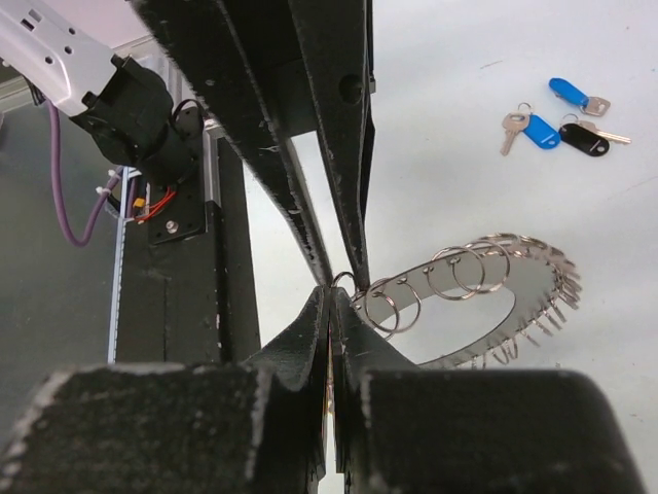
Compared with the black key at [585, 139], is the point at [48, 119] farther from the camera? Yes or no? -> yes
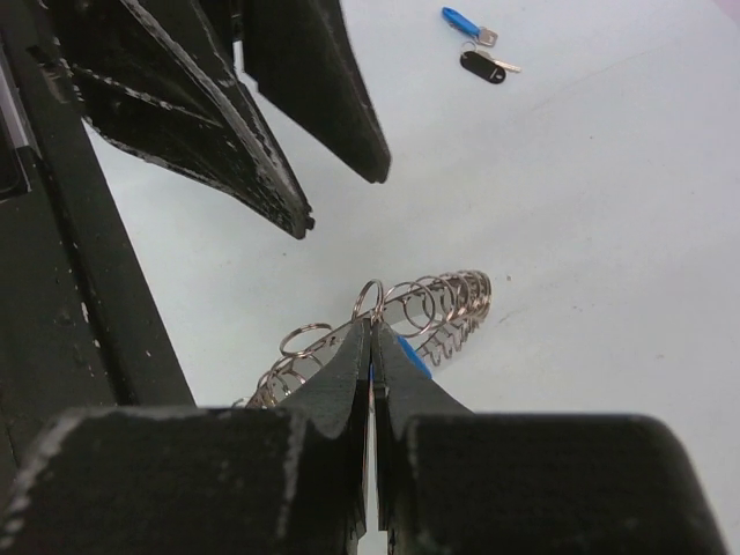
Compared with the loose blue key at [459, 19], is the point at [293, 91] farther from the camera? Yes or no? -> no
